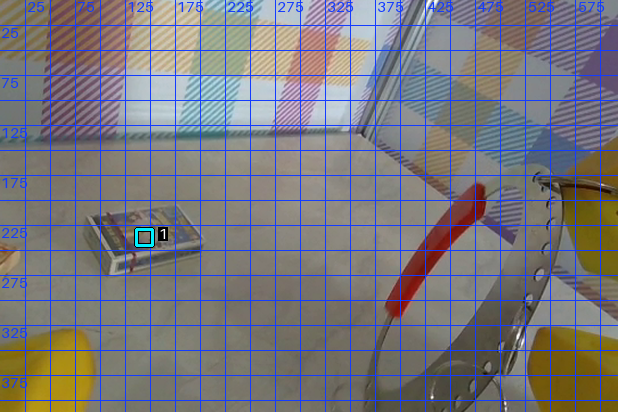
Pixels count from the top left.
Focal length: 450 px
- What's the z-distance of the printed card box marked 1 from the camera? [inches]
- 15.2 inches
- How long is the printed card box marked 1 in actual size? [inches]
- 3.6 inches
